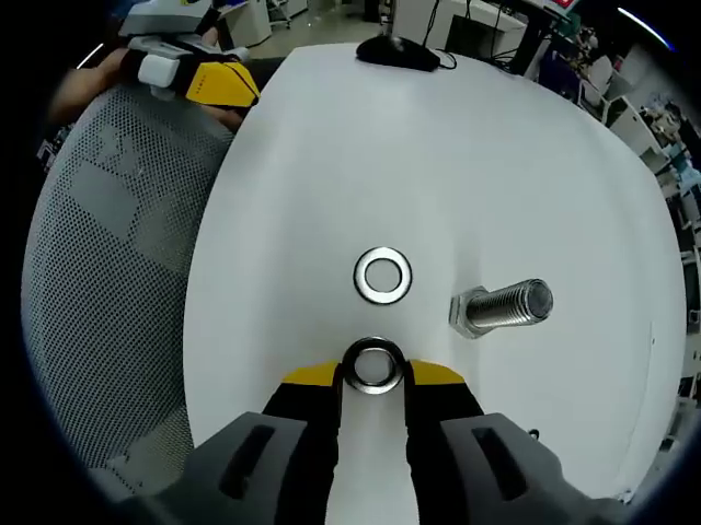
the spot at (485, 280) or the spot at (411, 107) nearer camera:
The spot at (485, 280)
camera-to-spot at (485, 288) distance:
0.14 m
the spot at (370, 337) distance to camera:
0.13 m
